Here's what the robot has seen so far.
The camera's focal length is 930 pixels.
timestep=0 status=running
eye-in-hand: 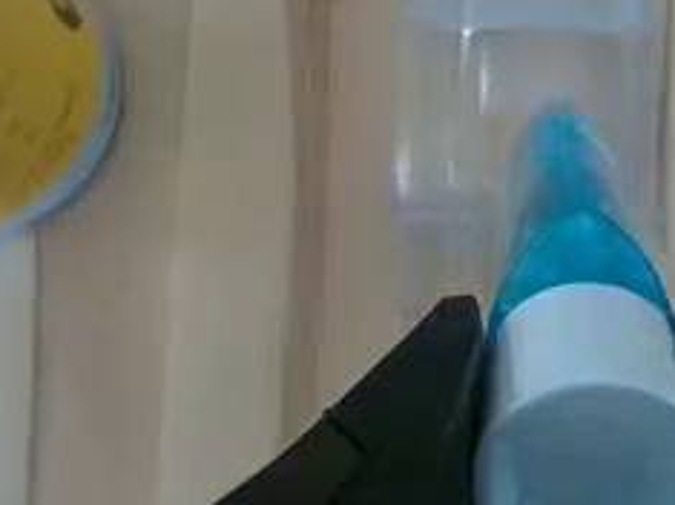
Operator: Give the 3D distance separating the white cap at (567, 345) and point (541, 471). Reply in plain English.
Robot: The distance of the white cap at (567, 345) from point (541, 471) is about 1.2 cm.
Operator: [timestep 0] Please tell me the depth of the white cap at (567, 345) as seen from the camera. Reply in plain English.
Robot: Measured from the camera, the white cap at (567, 345) is 8.5 cm away.
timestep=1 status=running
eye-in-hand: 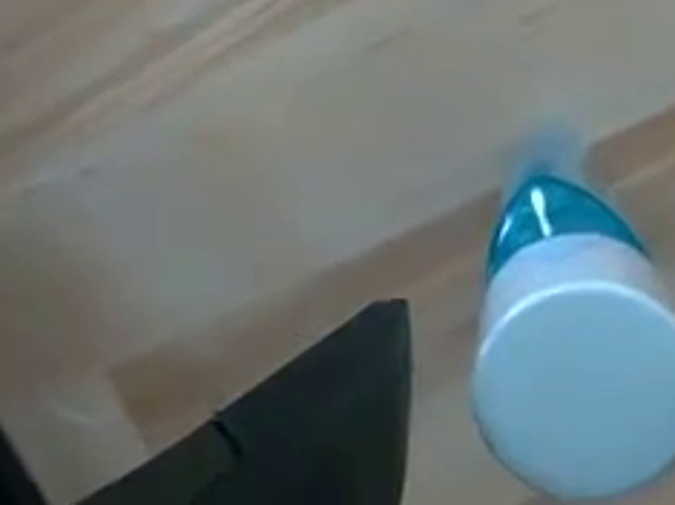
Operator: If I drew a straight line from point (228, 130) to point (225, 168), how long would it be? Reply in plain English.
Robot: From point (228, 130) to point (225, 168) it is 0.8 cm.
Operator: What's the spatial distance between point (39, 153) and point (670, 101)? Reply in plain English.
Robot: In the real scene, point (39, 153) and point (670, 101) are separated by 12.8 cm, point to point.
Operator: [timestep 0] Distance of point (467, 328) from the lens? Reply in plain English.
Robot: From the lens, point (467, 328) is about 9.8 cm away.
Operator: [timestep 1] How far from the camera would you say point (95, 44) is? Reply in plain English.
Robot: The depth of point (95, 44) is 19.2 cm.
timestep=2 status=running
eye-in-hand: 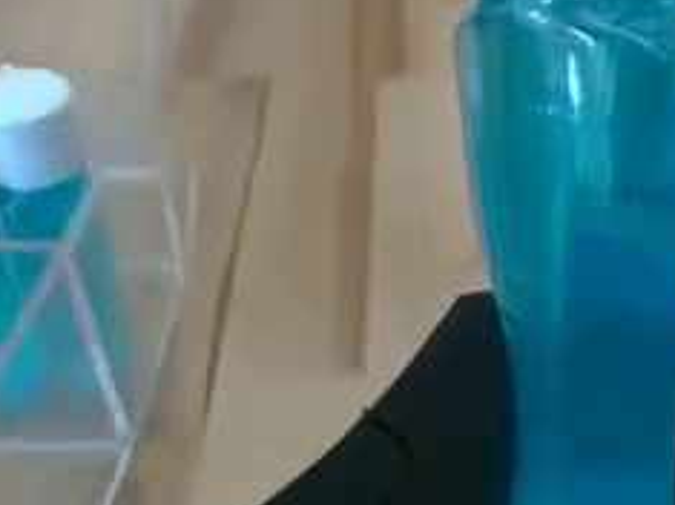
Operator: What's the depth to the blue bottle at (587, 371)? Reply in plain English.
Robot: In camera coordinates, the blue bottle at (587, 371) has a depth of 8.7 cm.
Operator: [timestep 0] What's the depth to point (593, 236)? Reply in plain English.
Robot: Point (593, 236) sits 10.7 cm from the camera.
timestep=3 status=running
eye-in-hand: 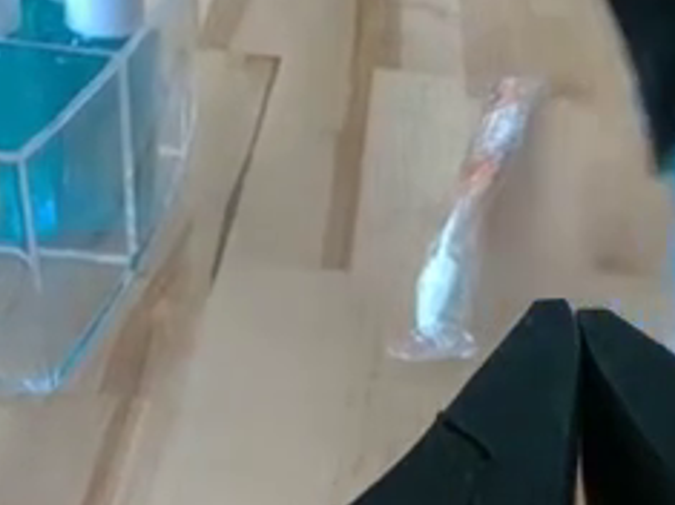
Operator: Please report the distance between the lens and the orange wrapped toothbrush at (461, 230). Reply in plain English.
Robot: In camera coordinates, the orange wrapped toothbrush at (461, 230) has a depth of 35.9 cm.
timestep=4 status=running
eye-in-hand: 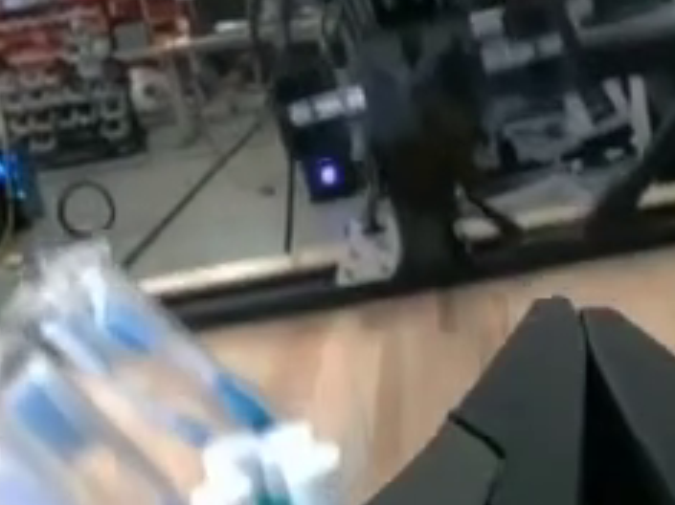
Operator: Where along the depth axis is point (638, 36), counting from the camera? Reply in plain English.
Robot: Point (638, 36) has a depth from the camera of 99.0 cm.
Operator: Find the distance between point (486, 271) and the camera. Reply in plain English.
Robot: From the viewpoint of this photo, point (486, 271) is 76.3 cm away.
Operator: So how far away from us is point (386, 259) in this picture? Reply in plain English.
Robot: The distance from the camera to point (386, 259) is 78.9 cm.
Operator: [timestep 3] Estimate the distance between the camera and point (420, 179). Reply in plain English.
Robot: The camera is separated from point (420, 179) by 39.2 cm.
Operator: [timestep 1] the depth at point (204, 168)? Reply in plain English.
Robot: Point (204, 168) sits 19.6 cm from the camera.
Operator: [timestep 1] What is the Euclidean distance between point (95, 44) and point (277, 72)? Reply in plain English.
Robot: The distance from point (95, 44) to point (277, 72) is 3.7 cm.
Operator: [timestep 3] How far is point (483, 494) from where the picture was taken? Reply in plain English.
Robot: The image puts point (483, 494) at a depth of 6.4 cm.
